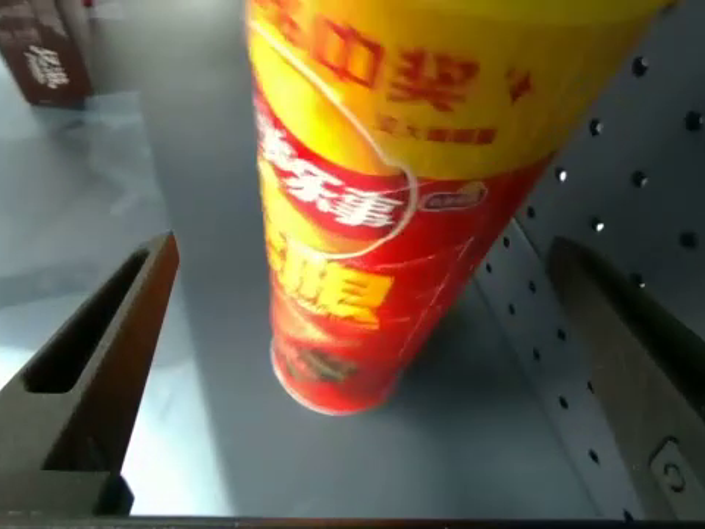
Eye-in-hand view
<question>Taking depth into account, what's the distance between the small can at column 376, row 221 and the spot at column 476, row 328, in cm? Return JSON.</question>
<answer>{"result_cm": 19}</answer>
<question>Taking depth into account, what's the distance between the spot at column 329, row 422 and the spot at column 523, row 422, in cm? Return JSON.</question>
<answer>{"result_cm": 10}</answer>
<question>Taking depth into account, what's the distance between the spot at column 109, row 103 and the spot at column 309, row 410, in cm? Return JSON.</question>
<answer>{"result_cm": 25}</answer>
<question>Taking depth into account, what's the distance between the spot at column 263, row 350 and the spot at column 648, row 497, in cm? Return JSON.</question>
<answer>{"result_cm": 19}</answer>
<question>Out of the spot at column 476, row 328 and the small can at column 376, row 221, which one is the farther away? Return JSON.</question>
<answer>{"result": "spot at column 476, row 328"}</answer>
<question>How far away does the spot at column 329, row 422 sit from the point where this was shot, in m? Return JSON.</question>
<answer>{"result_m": 0.24}</answer>
